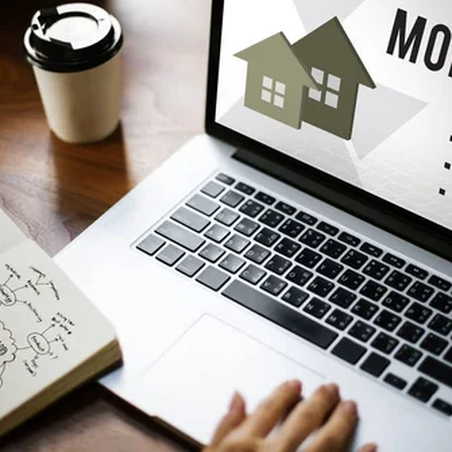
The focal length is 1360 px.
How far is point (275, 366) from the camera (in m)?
0.949
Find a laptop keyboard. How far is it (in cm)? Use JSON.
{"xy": [336, 292], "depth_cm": 98.8}
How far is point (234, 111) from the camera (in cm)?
108.0
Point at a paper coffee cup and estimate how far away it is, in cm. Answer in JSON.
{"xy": [77, 69], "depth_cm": 106.2}
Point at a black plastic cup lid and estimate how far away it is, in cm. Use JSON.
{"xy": [72, 38], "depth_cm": 106.7}
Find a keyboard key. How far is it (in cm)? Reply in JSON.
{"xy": [281, 315], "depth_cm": 97.8}
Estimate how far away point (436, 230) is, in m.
1.020
